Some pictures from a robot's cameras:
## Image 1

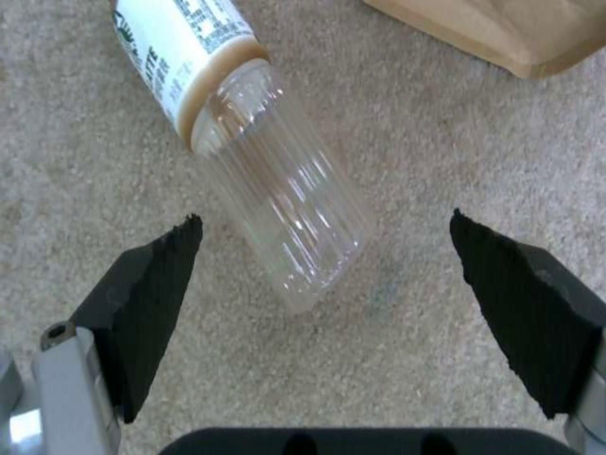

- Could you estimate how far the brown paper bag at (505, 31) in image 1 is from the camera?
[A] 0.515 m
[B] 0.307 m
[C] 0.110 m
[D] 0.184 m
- D
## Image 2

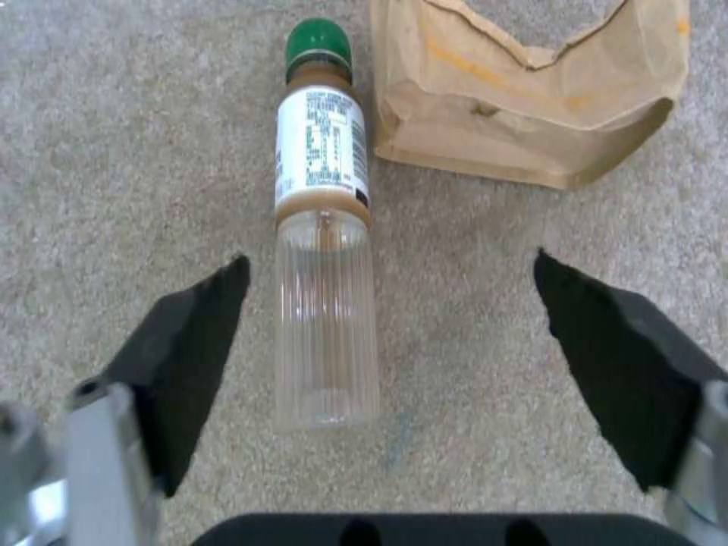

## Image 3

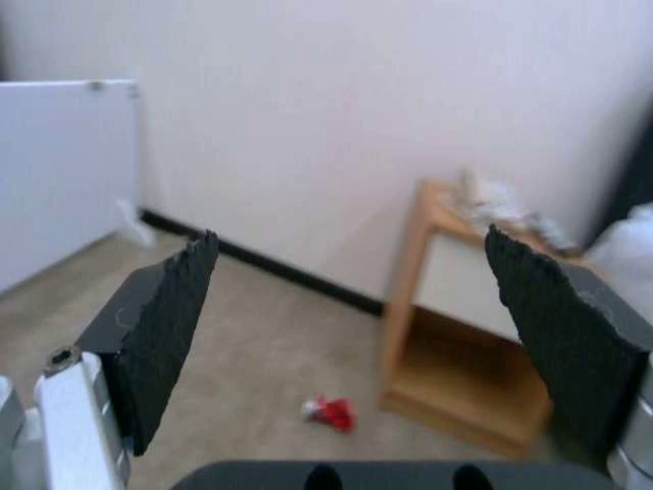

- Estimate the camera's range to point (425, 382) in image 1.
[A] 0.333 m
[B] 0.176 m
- B
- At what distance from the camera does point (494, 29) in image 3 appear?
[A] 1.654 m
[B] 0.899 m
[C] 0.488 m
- B
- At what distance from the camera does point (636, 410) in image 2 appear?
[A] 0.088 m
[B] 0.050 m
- A
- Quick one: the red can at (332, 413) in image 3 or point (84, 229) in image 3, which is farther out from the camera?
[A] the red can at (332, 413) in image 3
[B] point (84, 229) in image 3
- B
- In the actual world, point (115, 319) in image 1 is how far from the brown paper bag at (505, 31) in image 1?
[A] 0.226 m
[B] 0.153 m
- A
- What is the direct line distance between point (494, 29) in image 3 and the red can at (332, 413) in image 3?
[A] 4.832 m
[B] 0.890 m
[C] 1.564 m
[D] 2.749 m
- B
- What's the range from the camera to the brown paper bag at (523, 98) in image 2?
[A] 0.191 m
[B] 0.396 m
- A
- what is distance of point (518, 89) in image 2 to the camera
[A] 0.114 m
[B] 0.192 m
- B
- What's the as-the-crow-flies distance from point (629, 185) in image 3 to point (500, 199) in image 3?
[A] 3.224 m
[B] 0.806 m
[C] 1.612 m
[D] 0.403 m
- D
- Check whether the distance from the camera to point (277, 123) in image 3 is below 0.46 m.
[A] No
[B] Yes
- A
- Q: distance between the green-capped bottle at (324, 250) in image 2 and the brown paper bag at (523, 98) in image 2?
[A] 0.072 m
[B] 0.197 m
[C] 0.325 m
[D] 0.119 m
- D
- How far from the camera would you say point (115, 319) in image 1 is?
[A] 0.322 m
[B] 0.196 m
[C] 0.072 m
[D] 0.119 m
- C
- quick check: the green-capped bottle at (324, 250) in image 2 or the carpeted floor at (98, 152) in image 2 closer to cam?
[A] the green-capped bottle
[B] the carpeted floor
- A
